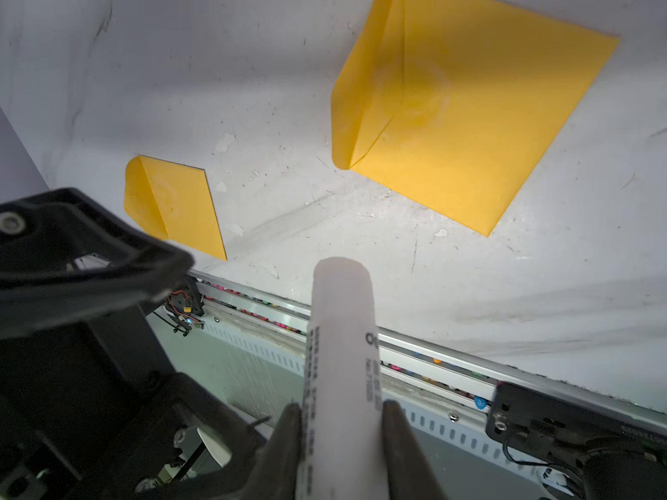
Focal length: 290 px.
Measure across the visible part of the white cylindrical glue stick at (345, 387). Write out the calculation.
Physical size ≈ 2.3 cm
Edge pixels: (304, 387), (380, 387)
Size in the image = 380 - 304 = 76 px
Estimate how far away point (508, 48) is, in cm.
15.2
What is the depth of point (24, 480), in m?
0.103
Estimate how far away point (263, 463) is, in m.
0.067
